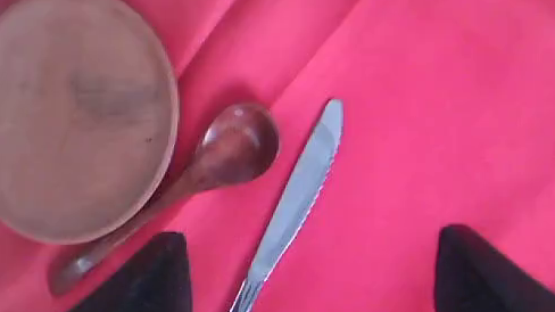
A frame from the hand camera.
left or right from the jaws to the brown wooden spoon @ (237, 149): left
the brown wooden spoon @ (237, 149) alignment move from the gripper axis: left 0.035 meters, down 0.048 meters
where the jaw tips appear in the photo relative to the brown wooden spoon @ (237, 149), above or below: below
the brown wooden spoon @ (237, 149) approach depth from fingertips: 0.171 meters
